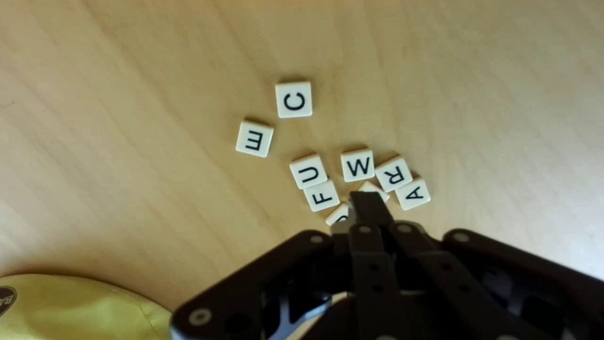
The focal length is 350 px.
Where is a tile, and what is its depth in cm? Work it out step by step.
Location: (292, 92)
Endpoints: (276, 101), (311, 98)
Size in pixels = sqrt((311 - 276)^2 + (101 - 98)^2) = 35 px
Actual size ≈ 1.9 cm
Distance = focal length * actual size / size in pixels = 350 * 1.9 / 35 = 19.0 cm
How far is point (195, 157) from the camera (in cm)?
20.4
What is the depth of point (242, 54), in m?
0.178
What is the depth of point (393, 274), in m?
0.095
